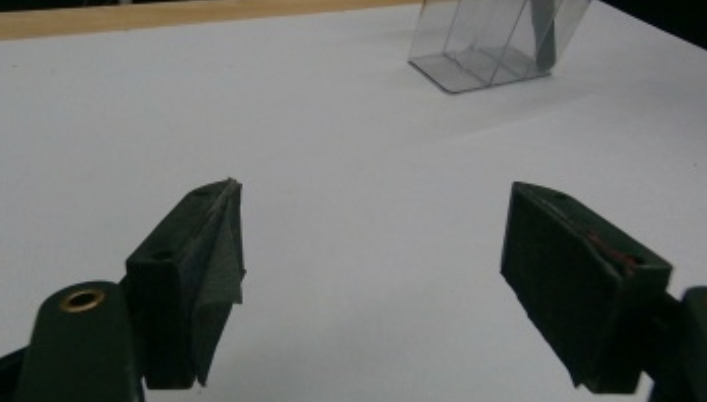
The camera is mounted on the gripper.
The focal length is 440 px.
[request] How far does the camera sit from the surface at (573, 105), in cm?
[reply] It's about 37.1 centimetres away.
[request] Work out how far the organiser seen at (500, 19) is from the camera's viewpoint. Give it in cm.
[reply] 31.4 centimetres or so.
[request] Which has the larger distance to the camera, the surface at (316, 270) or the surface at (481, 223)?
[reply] I'd go with the surface at (481, 223).
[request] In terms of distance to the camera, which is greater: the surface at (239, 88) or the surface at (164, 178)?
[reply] My answer is the surface at (239, 88).
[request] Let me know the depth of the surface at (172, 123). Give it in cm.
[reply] I'd estimate 26.2 centimetres.
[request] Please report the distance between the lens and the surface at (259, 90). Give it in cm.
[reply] I'd say 30.5 centimetres.
